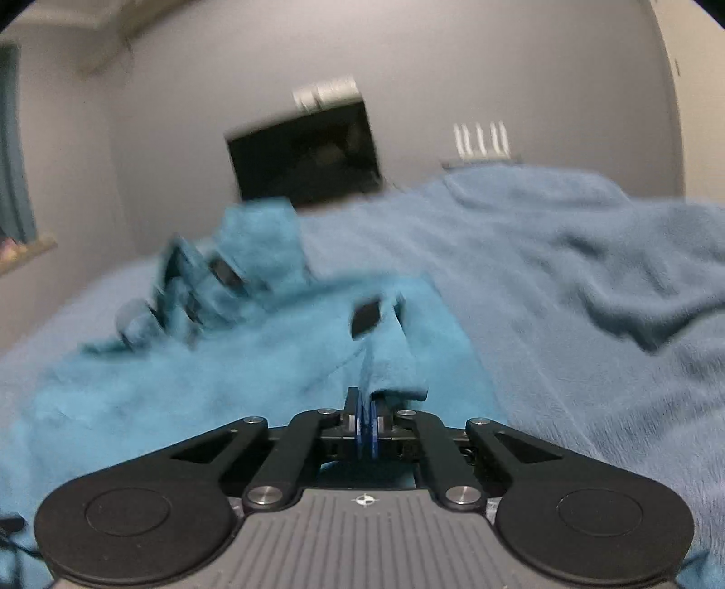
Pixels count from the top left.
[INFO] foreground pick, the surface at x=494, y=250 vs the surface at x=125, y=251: the surface at x=494, y=250
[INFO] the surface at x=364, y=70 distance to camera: 1.49 m
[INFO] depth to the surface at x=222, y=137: 1.73 m
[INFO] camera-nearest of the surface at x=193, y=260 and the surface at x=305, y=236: the surface at x=193, y=260
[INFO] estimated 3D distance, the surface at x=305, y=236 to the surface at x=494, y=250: 0.44 m
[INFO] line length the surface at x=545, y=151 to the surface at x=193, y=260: 1.85 m
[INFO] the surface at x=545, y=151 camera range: 1.52 m
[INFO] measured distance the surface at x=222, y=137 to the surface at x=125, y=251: 1.11 m
